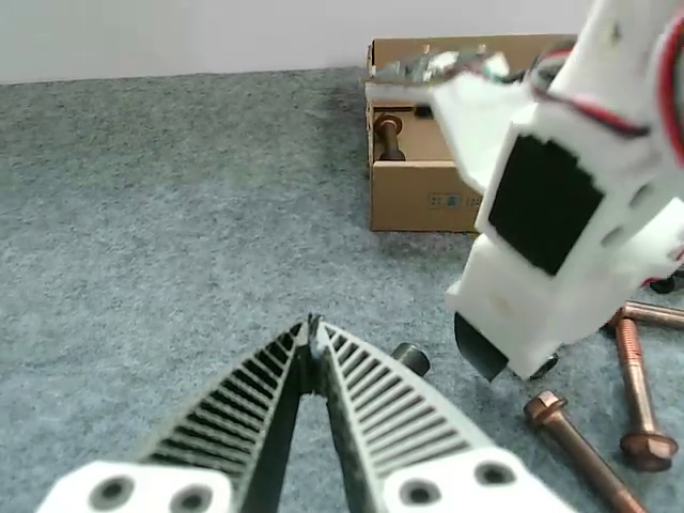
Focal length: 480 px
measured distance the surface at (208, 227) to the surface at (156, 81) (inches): 8.0
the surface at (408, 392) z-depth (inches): 3.8
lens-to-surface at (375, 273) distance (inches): 10.9
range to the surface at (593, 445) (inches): 8.2
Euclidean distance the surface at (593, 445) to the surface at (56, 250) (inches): 12.1
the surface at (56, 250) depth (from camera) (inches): 11.6
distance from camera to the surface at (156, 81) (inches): 17.0
